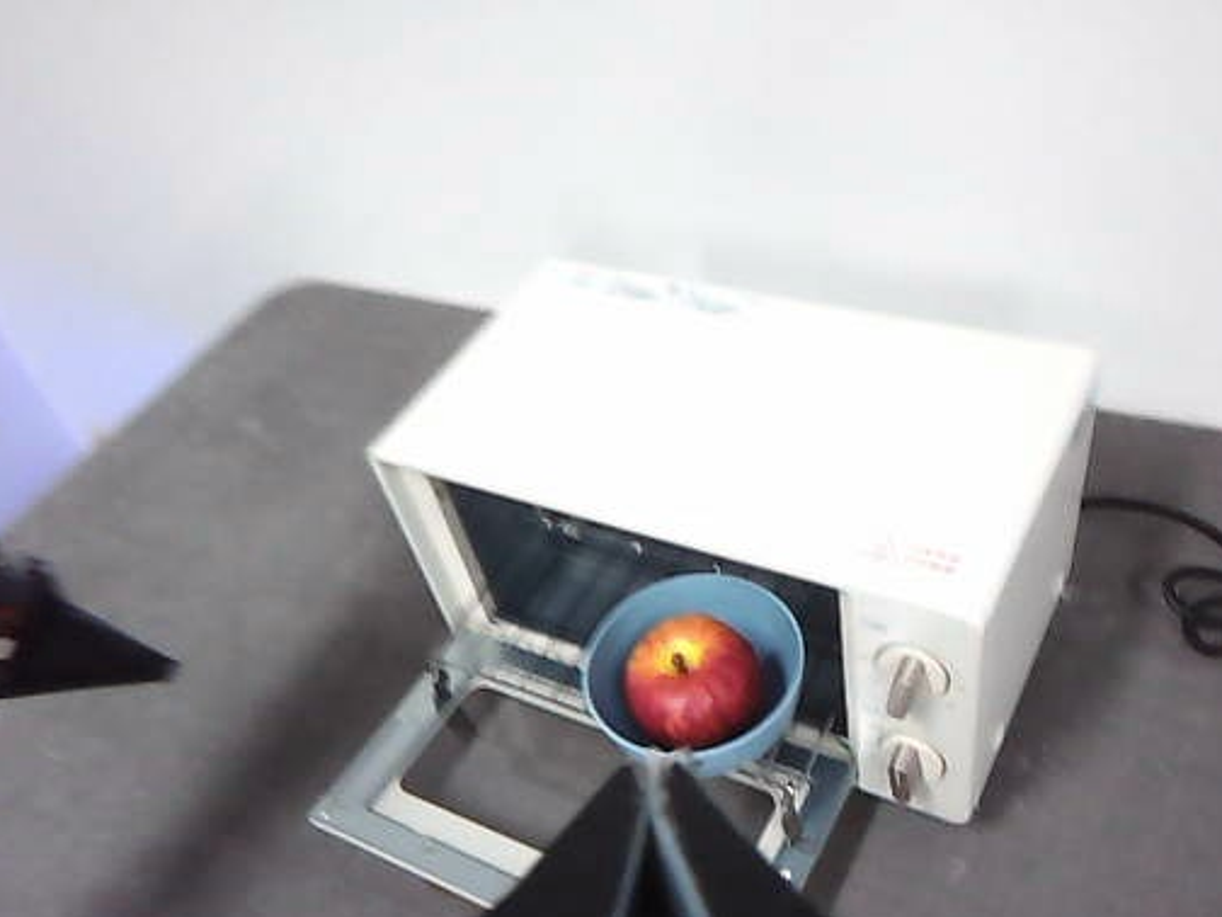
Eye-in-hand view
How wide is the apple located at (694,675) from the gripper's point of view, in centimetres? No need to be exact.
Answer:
7
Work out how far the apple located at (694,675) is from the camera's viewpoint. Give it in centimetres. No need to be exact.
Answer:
56
